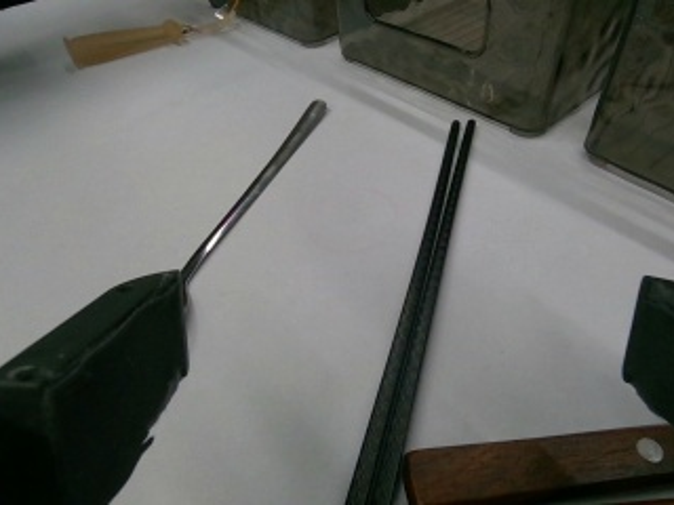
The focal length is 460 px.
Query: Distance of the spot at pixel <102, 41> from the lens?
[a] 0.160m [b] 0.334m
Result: [b]
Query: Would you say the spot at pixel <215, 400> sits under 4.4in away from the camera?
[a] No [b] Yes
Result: [a]
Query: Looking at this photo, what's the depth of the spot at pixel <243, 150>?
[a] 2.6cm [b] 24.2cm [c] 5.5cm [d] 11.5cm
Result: [b]
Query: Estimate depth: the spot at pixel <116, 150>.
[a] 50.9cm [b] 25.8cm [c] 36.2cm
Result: [b]
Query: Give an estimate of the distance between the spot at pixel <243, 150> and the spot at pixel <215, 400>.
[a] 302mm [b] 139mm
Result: [b]
